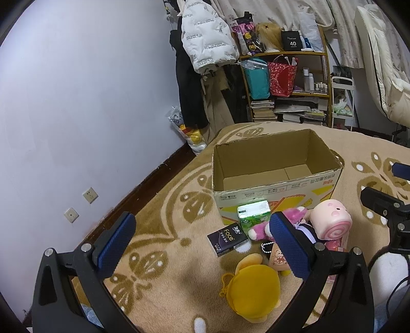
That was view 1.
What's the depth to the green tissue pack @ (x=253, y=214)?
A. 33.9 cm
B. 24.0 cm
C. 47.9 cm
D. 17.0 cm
B
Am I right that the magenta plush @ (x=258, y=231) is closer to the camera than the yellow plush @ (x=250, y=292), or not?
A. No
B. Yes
A
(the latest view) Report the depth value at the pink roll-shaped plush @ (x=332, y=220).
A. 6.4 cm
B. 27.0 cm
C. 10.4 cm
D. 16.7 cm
D
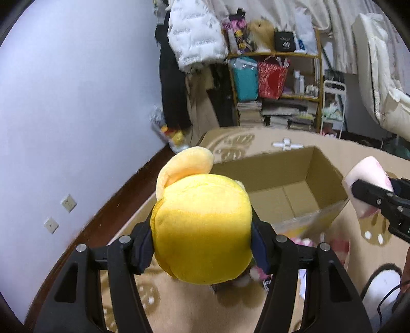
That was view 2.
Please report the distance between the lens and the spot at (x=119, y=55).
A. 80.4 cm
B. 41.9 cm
A
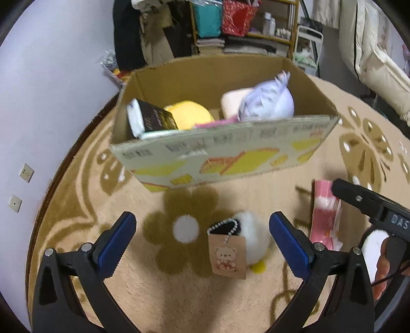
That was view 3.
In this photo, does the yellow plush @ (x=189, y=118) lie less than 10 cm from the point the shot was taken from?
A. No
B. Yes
A
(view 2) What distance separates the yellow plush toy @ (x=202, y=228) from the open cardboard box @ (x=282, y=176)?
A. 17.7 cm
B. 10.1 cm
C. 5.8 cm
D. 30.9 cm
D
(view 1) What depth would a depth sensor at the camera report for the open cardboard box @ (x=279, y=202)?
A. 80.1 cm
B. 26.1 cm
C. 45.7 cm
B
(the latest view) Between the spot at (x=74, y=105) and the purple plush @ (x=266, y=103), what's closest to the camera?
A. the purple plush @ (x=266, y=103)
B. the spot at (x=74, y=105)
A
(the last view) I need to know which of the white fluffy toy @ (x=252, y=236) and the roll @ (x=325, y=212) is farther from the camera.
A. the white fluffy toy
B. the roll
B
